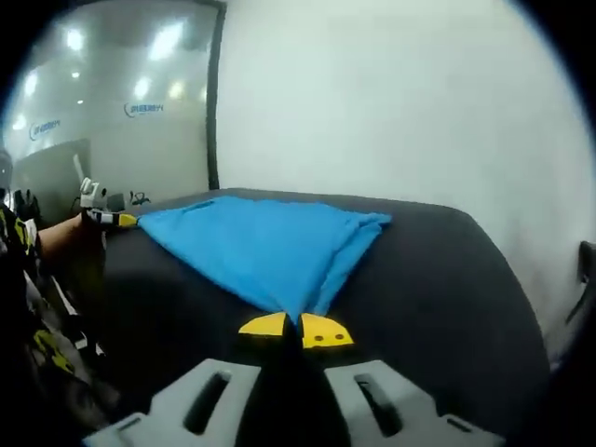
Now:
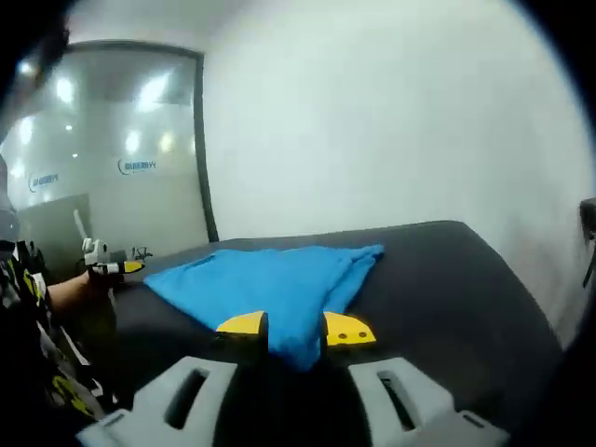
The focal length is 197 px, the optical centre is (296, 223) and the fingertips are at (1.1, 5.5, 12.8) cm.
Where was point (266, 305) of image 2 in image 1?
[269, 259]
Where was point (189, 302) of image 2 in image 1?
[184, 247]
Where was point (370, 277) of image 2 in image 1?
[375, 246]
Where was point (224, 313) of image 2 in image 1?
[222, 263]
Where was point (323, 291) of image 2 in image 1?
[329, 252]
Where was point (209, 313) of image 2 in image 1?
[205, 260]
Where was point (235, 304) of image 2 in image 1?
[234, 255]
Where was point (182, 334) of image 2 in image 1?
[171, 282]
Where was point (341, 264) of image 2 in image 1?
[348, 226]
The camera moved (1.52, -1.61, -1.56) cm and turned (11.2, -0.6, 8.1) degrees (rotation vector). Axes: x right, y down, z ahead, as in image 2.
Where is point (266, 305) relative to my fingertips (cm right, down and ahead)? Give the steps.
Match in image 1: (269, 259)
Lens distortion: too large to triangulate
Depth by eye ~ 20.6 cm
Right of the camera ~ -3.3 cm
Down from the camera ~ 9.3 cm
Offset = (right, down, depth) - fingertips = (-3.3, 9.3, 20.6) - (1.1, 5.5, 12.8) = (-4.4, 3.8, 7.8) cm
Between the fingers? no
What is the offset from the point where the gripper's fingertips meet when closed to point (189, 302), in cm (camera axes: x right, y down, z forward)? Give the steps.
Match in image 1: (184, 247)
Lens distortion: too large to triangulate
Depth by eye ~ 24.4 cm
Right of the camera ~ -15.8 cm
Down from the camera ~ 11.7 cm
Offset = (right, down, depth) - fingertips = (-15.8, 11.7, 24.4) - (1.1, 5.5, 12.8) = (-16.9, 6.2, 11.6) cm
Between the fingers? no
